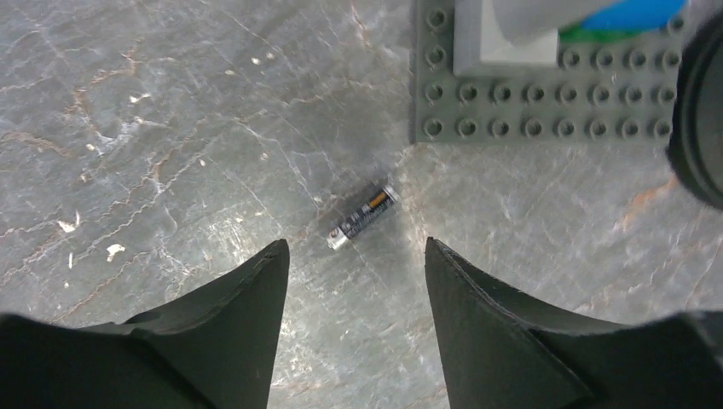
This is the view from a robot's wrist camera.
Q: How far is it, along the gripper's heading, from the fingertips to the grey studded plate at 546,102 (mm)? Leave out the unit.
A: 68
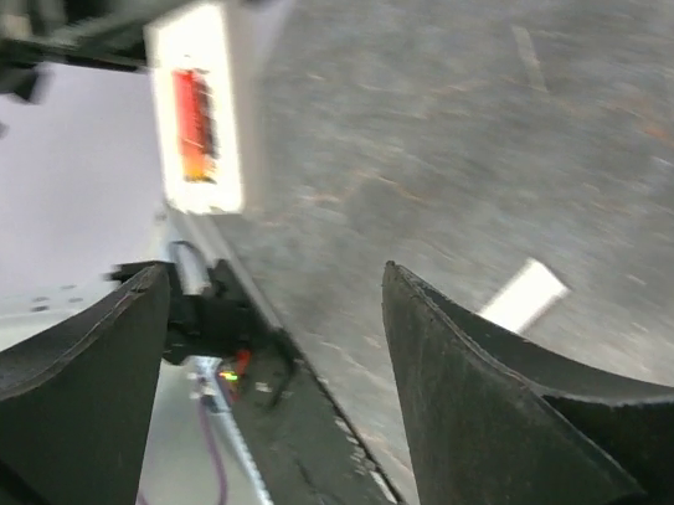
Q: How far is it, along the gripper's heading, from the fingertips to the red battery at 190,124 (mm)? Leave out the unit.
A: 76
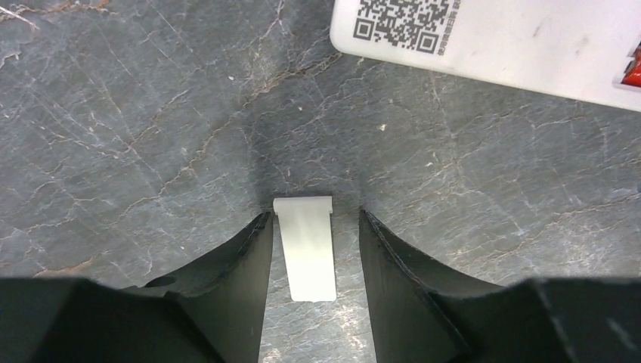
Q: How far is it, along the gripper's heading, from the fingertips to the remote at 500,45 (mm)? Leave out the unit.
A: 12
